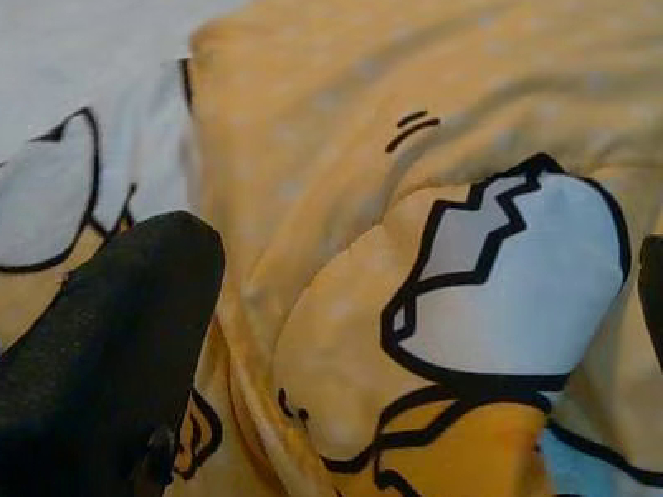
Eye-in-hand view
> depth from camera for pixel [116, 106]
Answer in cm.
It's 40.6 centimeters away.
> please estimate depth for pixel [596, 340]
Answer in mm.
Looks like 256 millimeters.
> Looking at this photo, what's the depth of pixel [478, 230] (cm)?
Roughly 24.7 centimeters from the viewpoint.
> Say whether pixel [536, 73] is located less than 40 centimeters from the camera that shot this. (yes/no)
yes
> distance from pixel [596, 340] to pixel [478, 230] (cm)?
~6.4 centimeters
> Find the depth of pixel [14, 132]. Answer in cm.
I'd say 44.8 centimeters.
